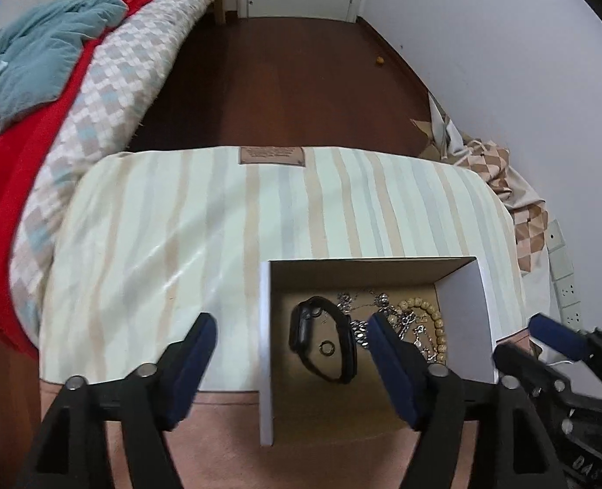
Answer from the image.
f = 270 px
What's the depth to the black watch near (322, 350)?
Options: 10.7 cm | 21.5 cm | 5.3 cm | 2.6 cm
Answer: 21.5 cm
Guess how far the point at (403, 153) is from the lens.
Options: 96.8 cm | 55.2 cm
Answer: 96.8 cm
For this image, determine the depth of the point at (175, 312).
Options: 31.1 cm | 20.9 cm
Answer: 20.9 cm
